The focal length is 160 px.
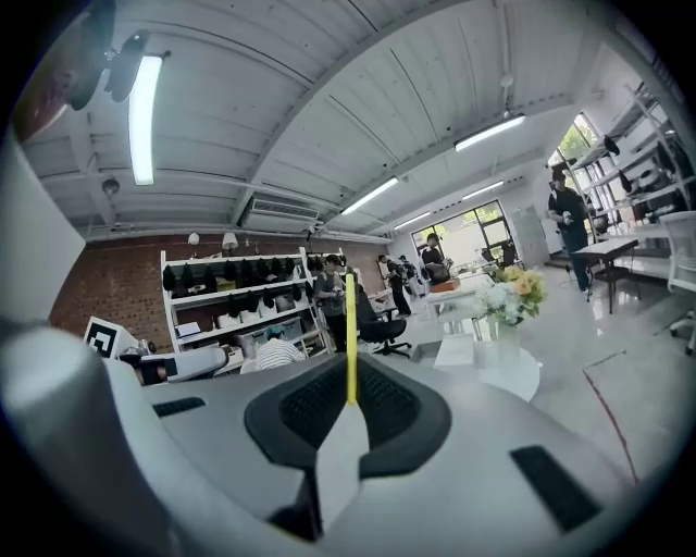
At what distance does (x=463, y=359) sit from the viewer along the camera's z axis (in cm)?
45.8

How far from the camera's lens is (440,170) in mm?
2807

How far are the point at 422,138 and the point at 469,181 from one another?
7.157 feet

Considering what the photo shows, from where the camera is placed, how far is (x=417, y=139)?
1919 mm

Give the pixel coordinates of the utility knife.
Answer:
[350,336]

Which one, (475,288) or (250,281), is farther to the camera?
(250,281)

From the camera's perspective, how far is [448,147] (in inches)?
75.32

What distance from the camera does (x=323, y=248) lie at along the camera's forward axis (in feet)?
12.96

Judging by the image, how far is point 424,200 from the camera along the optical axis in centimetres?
391.2

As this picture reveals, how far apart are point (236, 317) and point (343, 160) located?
253.9cm

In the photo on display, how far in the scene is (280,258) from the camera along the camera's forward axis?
7.649 feet

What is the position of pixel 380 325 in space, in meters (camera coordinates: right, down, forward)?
(0.327, 0.659, 1.955)

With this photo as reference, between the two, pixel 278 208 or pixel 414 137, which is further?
pixel 278 208

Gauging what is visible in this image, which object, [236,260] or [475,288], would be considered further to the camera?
[236,260]

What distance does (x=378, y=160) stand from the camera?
2.28 metres

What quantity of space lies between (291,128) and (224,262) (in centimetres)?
170.0

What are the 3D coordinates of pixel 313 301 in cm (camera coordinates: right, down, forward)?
(-64.2, 46.9, 256.0)

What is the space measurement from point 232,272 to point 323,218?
247.7cm
